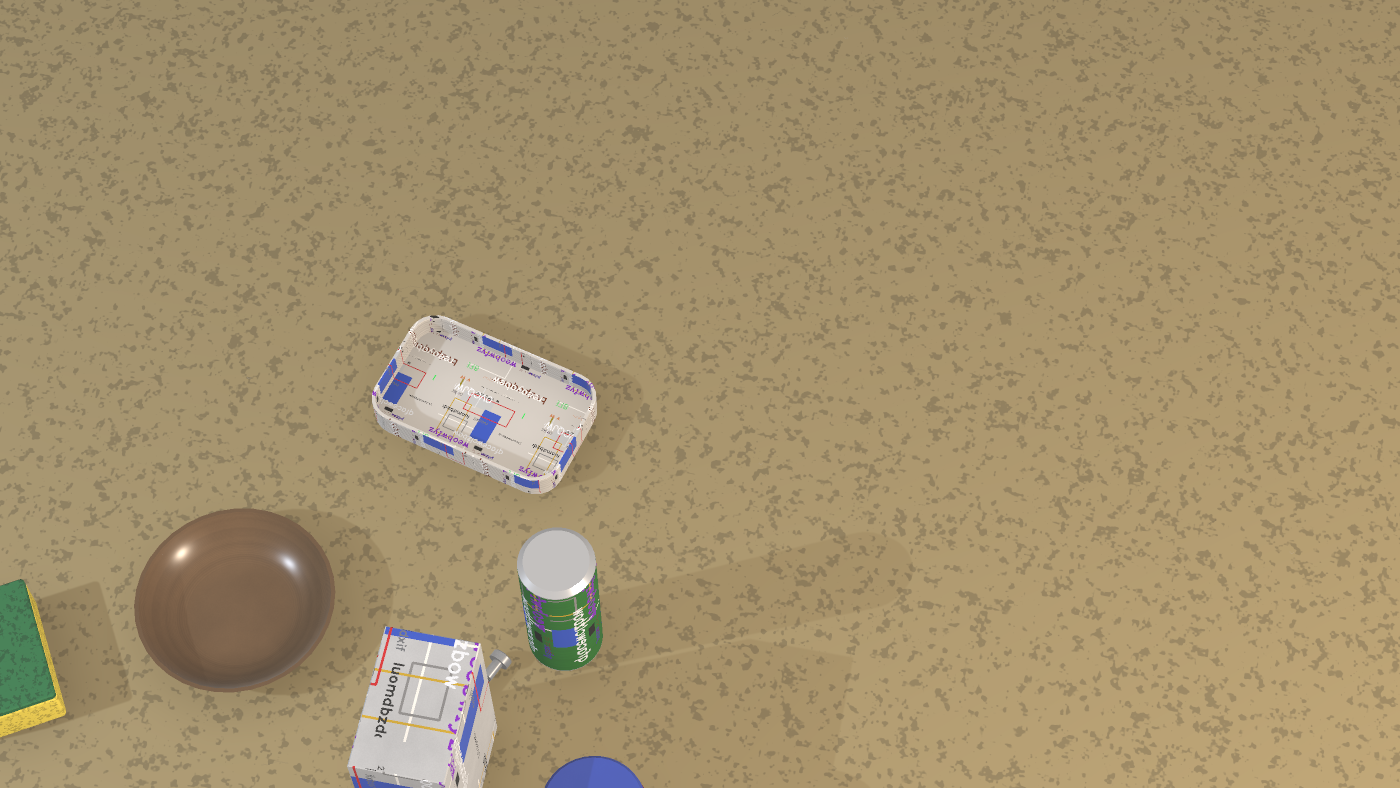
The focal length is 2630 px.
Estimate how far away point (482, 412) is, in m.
1.960
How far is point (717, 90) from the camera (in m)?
2.100
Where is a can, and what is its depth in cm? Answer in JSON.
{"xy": [560, 598], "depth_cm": 175.0}
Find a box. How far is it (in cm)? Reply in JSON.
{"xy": [424, 715], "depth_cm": 168.7}
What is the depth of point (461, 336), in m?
1.987
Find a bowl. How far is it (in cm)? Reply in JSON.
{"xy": [234, 600], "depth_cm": 188.8}
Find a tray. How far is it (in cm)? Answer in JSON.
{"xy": [485, 404], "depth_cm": 196.3}
